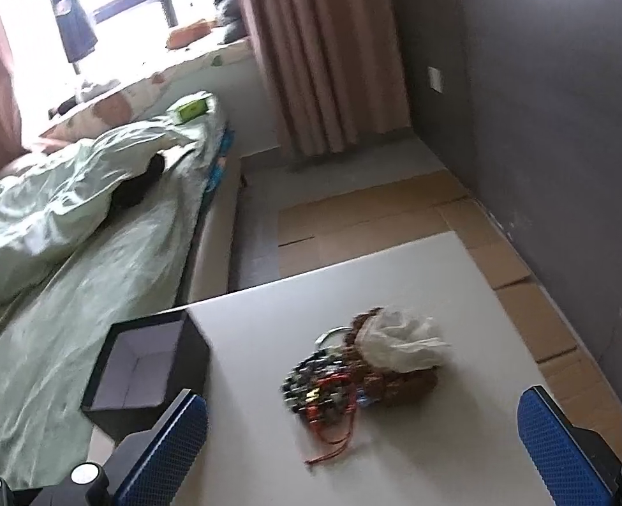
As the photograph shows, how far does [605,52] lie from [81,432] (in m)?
0.903

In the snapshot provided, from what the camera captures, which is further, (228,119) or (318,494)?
(228,119)

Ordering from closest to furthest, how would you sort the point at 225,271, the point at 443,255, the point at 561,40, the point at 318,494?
the point at 318,494 < the point at 443,255 < the point at 561,40 < the point at 225,271

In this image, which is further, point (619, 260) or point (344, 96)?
point (344, 96)

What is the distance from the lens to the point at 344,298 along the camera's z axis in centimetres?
41.4

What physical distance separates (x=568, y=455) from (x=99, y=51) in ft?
10.049

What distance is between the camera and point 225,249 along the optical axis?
46.10 inches

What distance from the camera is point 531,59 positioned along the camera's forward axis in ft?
2.178

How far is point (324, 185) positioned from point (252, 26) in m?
0.752

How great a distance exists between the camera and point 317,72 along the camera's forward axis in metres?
1.528

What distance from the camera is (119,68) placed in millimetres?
2110

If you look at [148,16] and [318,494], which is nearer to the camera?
[318,494]

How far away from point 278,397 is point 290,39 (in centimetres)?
149.8

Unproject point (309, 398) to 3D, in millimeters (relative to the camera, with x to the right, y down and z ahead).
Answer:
(-3, 117, 304)

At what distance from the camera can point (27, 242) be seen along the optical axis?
69.5 centimetres

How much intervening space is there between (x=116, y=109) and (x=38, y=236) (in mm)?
1201

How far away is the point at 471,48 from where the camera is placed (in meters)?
0.927

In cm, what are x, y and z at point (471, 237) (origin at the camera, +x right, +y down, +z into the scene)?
(48.1, -5.2, 111.4)

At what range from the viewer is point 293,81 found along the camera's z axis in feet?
5.112

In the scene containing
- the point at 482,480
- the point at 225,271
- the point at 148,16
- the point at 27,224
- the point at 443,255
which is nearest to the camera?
the point at 482,480

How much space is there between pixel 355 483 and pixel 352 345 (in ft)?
0.368

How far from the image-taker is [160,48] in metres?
2.179

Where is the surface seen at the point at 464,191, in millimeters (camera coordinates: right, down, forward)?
(542, -226, 1323)
